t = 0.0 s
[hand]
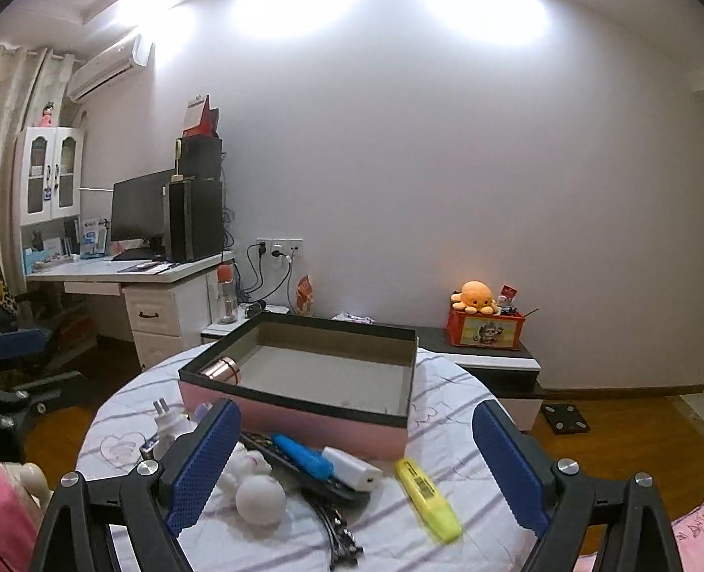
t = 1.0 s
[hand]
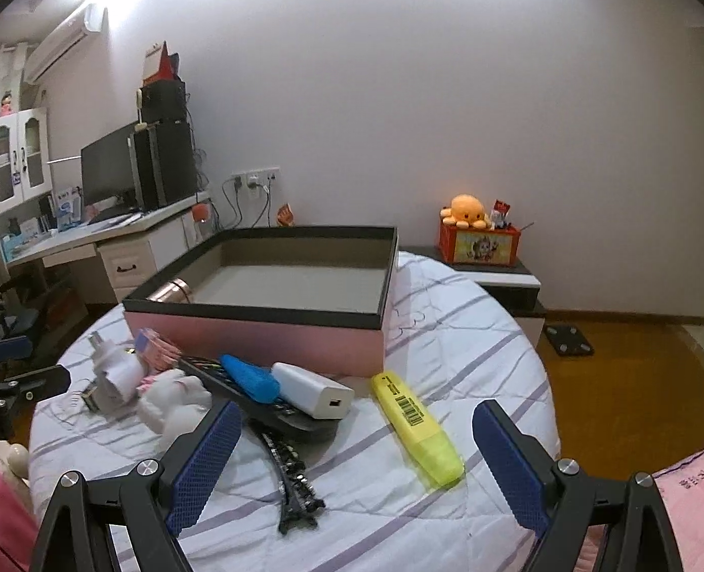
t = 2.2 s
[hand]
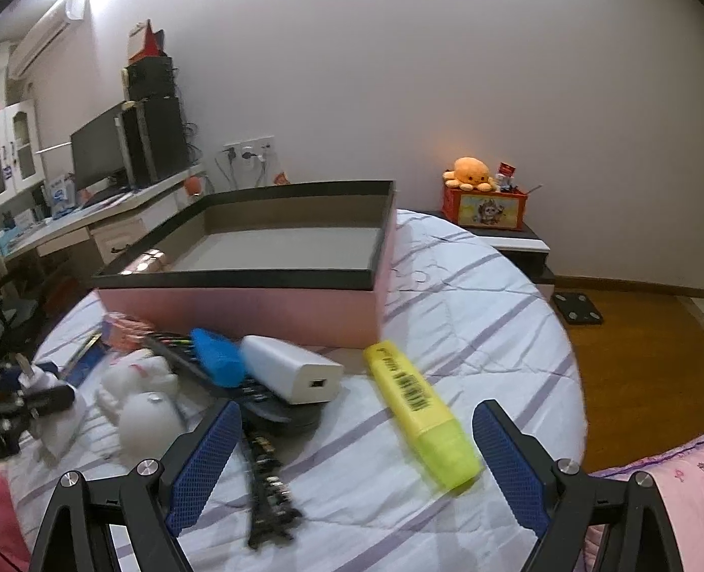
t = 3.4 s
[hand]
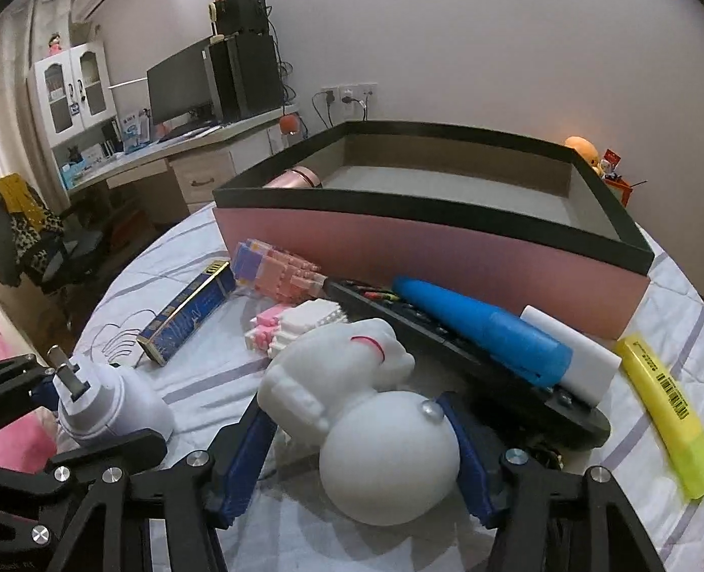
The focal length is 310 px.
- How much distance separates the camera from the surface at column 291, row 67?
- 114.1 cm
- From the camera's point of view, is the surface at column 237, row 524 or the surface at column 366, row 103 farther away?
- The surface at column 366, row 103
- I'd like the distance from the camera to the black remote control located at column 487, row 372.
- 10.1 cm
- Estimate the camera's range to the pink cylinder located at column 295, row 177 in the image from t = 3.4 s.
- 23.1 cm
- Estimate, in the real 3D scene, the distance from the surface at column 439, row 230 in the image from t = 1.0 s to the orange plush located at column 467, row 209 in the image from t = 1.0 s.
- 26.3 cm
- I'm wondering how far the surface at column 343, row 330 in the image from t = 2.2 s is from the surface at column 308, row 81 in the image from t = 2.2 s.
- 128.7 cm
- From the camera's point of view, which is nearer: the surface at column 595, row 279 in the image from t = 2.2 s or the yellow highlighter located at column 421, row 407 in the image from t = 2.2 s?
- The yellow highlighter located at column 421, row 407 in the image from t = 2.2 s
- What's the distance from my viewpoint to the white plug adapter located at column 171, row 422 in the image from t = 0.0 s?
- 25.1 cm
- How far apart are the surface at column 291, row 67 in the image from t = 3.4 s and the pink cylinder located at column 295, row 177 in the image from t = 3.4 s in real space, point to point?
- 130.8 cm
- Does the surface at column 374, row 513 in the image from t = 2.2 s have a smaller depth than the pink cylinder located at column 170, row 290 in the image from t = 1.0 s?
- Yep
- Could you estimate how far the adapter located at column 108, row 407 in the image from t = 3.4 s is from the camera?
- 8.6 cm
